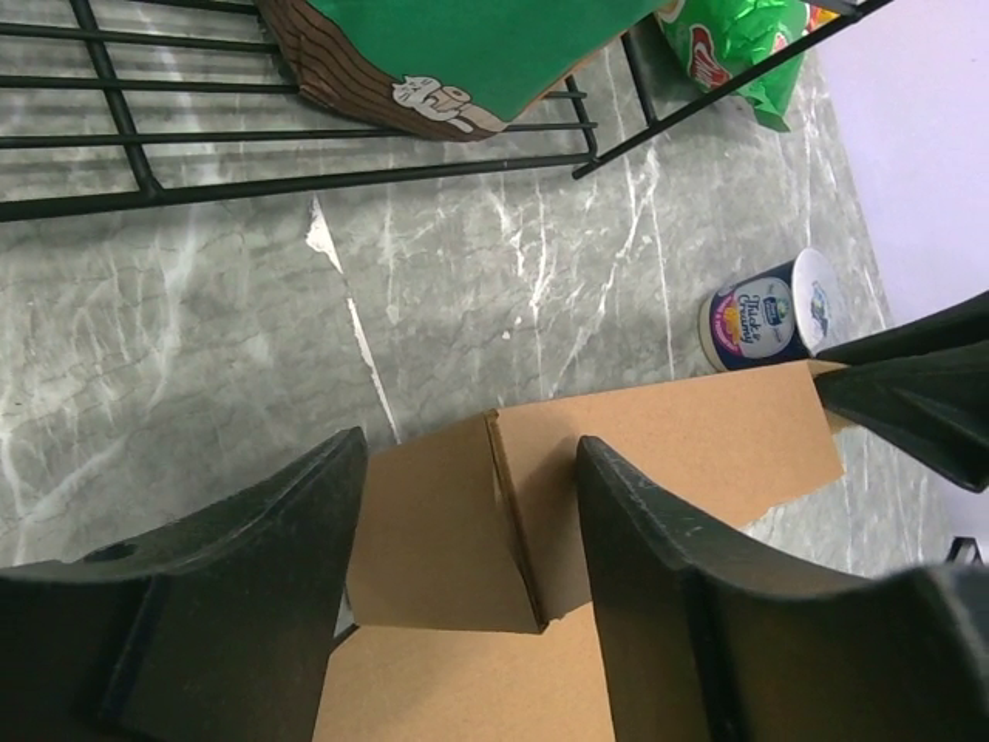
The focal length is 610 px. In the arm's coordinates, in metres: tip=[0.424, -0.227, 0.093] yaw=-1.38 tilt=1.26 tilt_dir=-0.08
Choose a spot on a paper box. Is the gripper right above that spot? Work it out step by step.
Paper box: pixel (469, 532)
Spot straight below the gripper: (468, 446)
Offset right in the image ≈ 0.002 m
Offset up in the image ≈ -0.021 m
Image right, in the arm's axes = (cos(yaw), sin(yaw)) = (cos(-1.38), sin(-1.38)) = (0.190, -0.982)
Image up, in the arm's axes = (-sin(yaw), cos(yaw)) = (0.982, 0.190)
Move = offset right * image right + offset up * image up = 0.002 * (0.190, -0.982) + (-0.021) * (0.982, 0.190) = (-0.020, -0.006) m
Target = tip + move = (0.424, -0.227) + (-0.020, -0.006) = (0.404, -0.233) m
Length of the move = sqrt((-0.020)^2 + (-0.006)^2) = 0.021 m
Lined up (within 0.02 m)? 0.021 >= 0.02, so no
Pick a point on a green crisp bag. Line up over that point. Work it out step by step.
Green crisp bag: pixel (719, 37)
Spot straight below the gripper: (468, 446)
Offset right in the image ≈ 0.160 m
Offset up in the image ≈ 0.232 m
Image right, in the arm's axes = (cos(yaw), sin(yaw)) = (cos(-1.38), sin(-1.38)) = (0.190, -0.982)
Image up, in the arm's axes = (-sin(yaw), cos(yaw)) = (0.982, 0.190)
Move = offset right * image right + offset up * image up = 0.160 * (0.190, -0.982) + 0.232 * (0.982, 0.190) = (0.258, -0.113) m
Target = tip + move = (0.424, -0.227) + (0.258, -0.113) = (0.682, -0.340) m
Length of the move = sqrt(0.258^2 + (-0.113)^2) = 0.282 m
Already lined up (within 0.02 m)? 0.282 >= 0.02, so no
